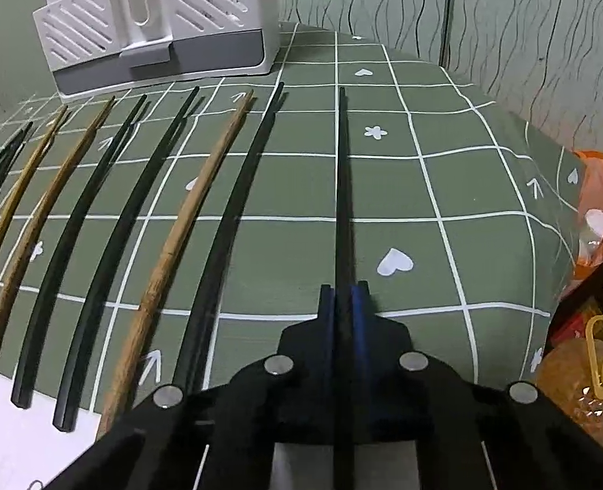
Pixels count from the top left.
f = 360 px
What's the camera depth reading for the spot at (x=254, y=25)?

roughly 24.0 centimeters

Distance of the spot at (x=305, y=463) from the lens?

roughly 9.7 centimeters

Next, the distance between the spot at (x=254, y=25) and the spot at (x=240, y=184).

roughly 15.2 centimeters

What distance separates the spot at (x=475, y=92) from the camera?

roughly 23.0 centimeters

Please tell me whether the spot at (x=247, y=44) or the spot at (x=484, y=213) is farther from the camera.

the spot at (x=247, y=44)

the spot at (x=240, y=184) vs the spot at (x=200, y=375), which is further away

the spot at (x=240, y=184)

